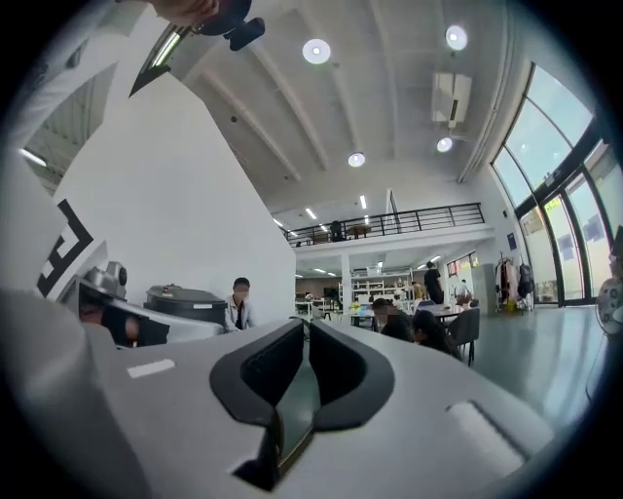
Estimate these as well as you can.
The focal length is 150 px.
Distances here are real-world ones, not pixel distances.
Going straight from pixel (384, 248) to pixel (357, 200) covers 2.88 m.
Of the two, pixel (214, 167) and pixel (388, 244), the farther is pixel (388, 244).
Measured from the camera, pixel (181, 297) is 0.64 m away.
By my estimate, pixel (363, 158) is 3.53 m from the camera.
